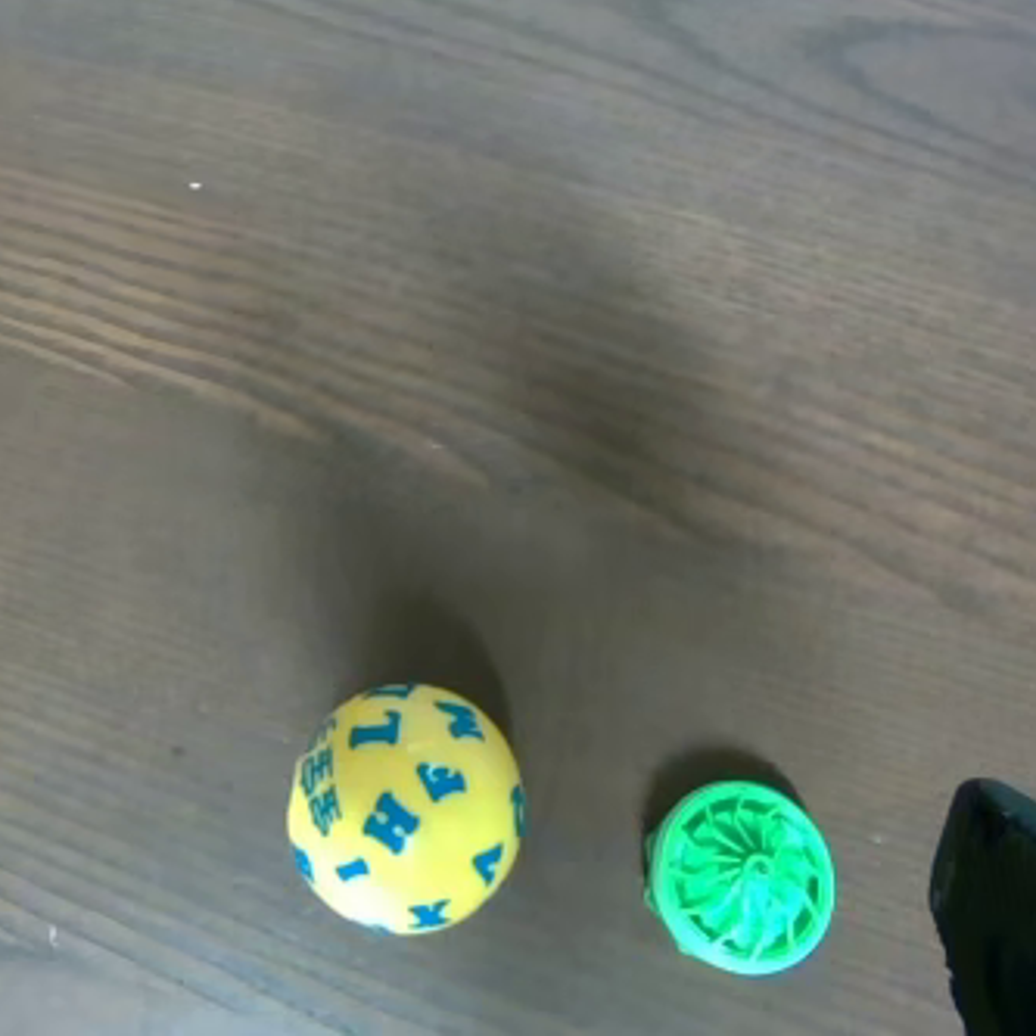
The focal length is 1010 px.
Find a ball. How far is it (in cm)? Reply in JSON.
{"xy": [409, 785], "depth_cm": 25.4}
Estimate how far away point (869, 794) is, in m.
0.321
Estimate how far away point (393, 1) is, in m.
0.451
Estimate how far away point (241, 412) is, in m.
0.366
